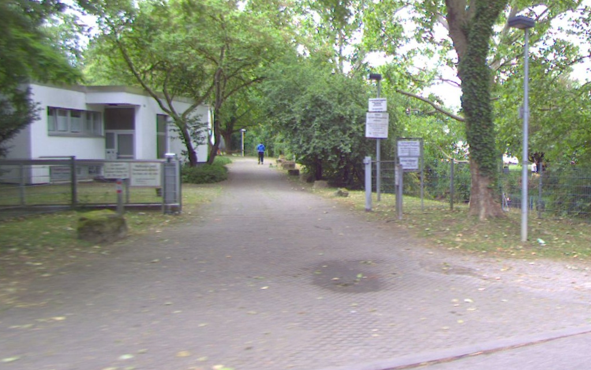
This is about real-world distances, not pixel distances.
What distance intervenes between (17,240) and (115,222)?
1670mm

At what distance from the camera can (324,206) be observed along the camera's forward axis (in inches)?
631

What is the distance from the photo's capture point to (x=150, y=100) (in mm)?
30090

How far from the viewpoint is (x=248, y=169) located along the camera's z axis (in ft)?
110

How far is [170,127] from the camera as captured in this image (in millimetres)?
31960

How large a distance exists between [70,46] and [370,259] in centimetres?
7825

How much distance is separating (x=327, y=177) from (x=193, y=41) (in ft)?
34.3

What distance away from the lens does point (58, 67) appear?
14.5 meters

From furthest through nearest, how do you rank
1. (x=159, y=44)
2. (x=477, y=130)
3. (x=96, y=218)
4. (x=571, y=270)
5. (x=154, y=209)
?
(x=159, y=44) > (x=154, y=209) > (x=477, y=130) > (x=96, y=218) > (x=571, y=270)

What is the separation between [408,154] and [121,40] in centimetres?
1963

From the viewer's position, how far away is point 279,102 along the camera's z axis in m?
25.9

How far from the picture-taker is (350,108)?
23.3 meters

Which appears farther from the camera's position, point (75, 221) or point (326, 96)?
point (326, 96)

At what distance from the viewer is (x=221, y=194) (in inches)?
773

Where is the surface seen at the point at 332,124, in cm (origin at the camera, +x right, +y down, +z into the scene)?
(155, -235, 2316)

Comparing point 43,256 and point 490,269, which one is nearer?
point 490,269

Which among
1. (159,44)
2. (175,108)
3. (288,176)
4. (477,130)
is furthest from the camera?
(175,108)

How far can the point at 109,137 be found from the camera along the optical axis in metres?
29.9

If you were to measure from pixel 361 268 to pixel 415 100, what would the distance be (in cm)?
2539

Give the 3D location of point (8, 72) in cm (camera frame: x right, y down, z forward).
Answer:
(-683, -265, 1537)

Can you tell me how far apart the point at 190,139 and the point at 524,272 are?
28129 mm

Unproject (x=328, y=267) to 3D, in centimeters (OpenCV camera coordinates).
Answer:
(48, 113, 810)

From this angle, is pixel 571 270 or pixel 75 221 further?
pixel 75 221
